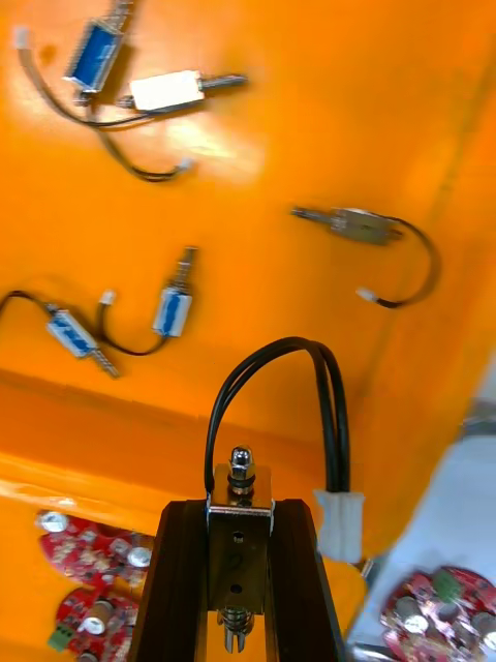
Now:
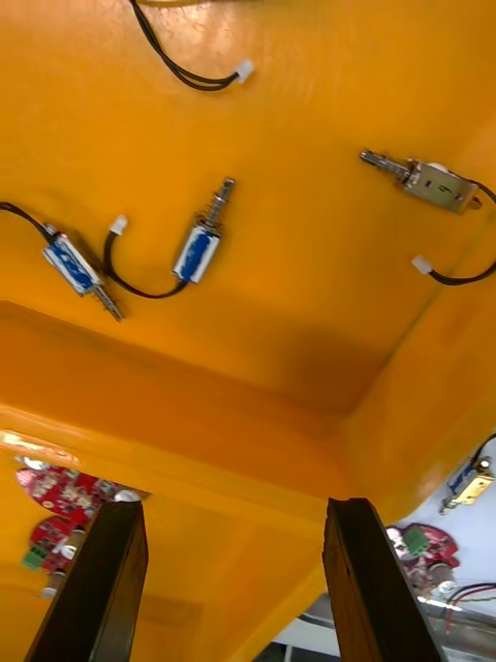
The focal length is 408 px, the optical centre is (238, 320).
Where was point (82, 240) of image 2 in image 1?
[79, 313]
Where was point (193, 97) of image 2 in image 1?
[151, 188]
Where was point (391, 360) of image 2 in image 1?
[367, 388]
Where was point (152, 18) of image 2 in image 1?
[112, 137]
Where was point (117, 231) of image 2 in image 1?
[105, 301]
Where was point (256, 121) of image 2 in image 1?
[204, 198]
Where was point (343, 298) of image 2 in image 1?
[308, 335]
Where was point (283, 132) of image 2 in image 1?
[227, 204]
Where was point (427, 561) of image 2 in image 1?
[467, 611]
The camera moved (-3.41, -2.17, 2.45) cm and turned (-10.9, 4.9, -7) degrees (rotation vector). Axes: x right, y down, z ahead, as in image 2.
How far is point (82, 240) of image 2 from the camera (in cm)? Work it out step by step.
Same point in image 1: (79, 313)
Lens distortion: small
Corrected for the turn = (79, 313) rotated by (10.9, -4.9, 7) degrees = (39, 209)
Parallax in x = 39 − 82 = -43 px
Pixels from centre = 39 − 238 = -199 px
Depth = (focal length × move right − pixels from centre × move ahead) ÷ parallax = (408 × (-3.41) − (-199) × 2.45) ÷ (-43) = (-1391.28 − (-487.55)) ÷ (-43) = -903.73 ÷ (-43) = 21.0 cm
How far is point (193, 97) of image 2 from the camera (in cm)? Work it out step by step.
Same point in image 1: (151, 188)
Lens distortion: small
Corrected for the turn = (151, 188) rotated by (10.9, -4.9, 7) degrees = (128, 78)
Parallax in x = 128 − 193 = -65 px
Pixels from centre = 128 − 238 = -110 px
Depth = (focal length × move right − pixels from centre × move ahead) ÷ parallax = (408 × (-3.41) − (-110) × 2.45) ÷ (-65) = (-1391.28 − (-269.5)) ÷ (-65) = -1121.78 ÷ (-65) = 17.3 cm
